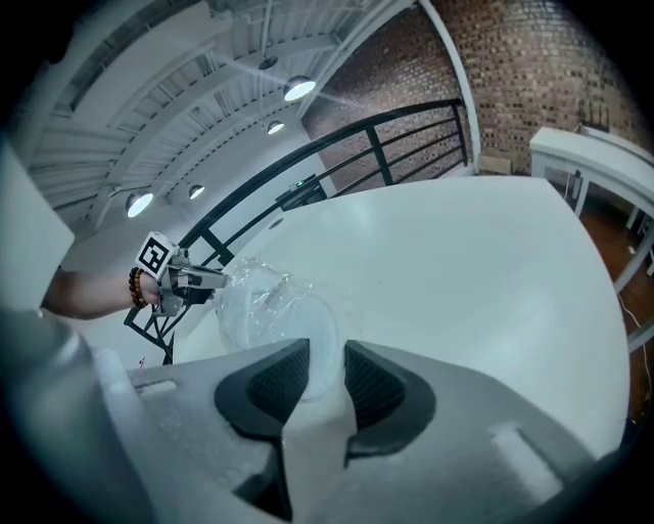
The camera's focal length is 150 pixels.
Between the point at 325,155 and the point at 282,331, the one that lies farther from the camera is the point at 325,155.
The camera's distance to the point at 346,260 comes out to 0.2 metres.
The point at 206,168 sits 3.8 metres from the camera.
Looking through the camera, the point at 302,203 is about 6.2 metres away.
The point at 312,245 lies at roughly 0.3 metres from the camera.
